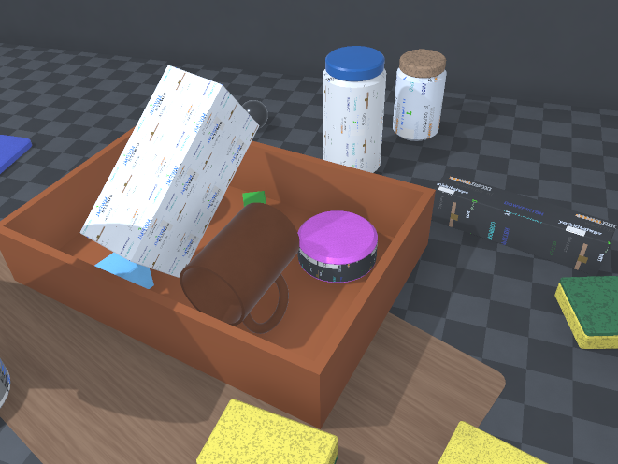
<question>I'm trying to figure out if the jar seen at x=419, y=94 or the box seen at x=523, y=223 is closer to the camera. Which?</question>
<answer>The nearer one is the box.</answer>
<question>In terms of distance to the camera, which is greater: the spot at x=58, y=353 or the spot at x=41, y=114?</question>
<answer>Probably the spot at x=41, y=114.</answer>
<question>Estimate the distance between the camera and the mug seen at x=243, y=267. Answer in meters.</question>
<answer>The camera is 0.507 meters from the mug seen at x=243, y=267.</answer>
